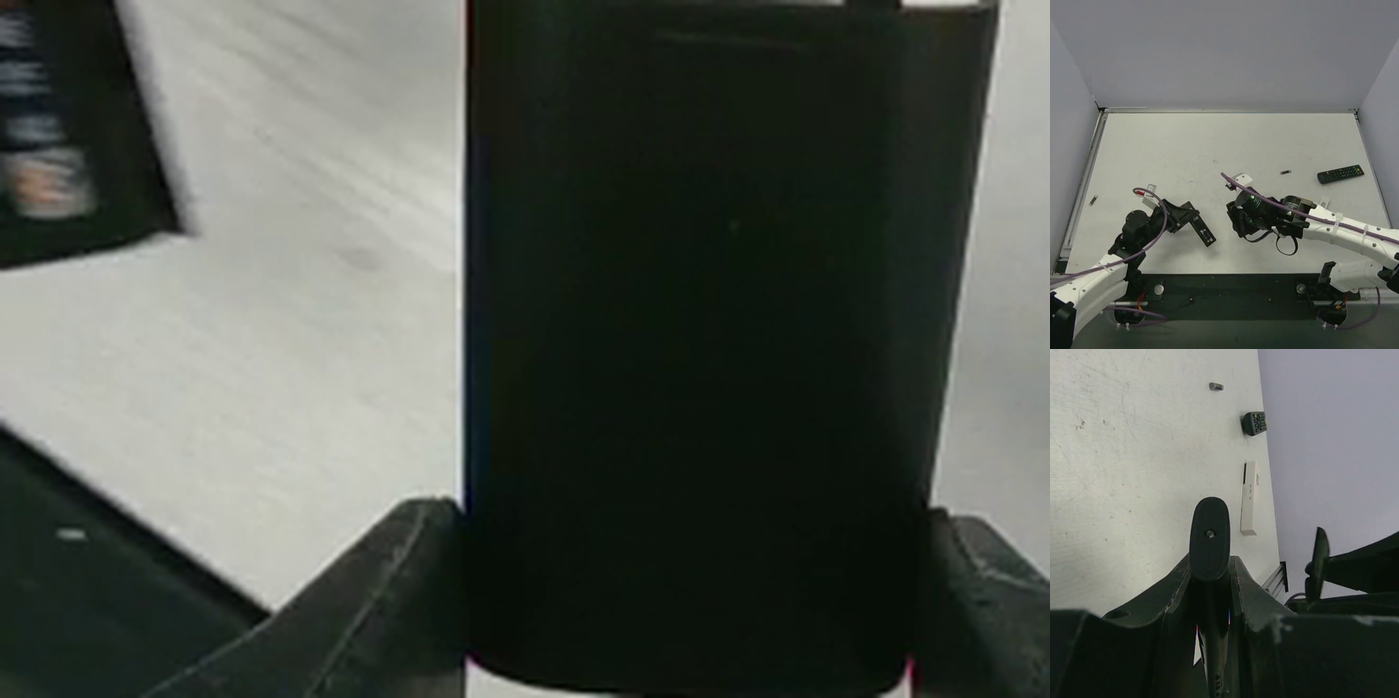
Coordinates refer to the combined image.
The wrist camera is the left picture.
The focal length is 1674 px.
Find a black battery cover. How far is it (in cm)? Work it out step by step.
Position in the image: (721, 319)
Edge pixels: (463, 321), (950, 352)
Size in pixels = √((950 − 463)² + (352 − 321)²) = 488 px
True size ≈ 3.9 cm
Depth = focal length × true size / size in pixels = 1674 × 3.9 / 488 = 13.4 cm
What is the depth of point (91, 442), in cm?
31.0
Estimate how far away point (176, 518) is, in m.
0.311
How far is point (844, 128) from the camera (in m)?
0.123
